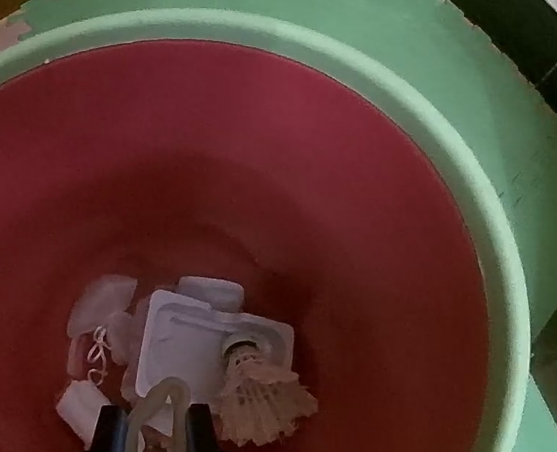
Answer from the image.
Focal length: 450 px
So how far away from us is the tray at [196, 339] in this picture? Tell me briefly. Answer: Roughly 27.4 cm.
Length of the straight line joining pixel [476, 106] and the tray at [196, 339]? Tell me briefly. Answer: Roughly 46.4 cm.
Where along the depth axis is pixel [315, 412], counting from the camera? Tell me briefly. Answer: Estimated at 25.2 cm.
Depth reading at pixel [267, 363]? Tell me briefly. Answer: I'd say 26.8 cm.
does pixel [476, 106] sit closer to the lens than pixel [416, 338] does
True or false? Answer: False
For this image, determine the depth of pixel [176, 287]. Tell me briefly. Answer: About 28.9 cm from the camera.
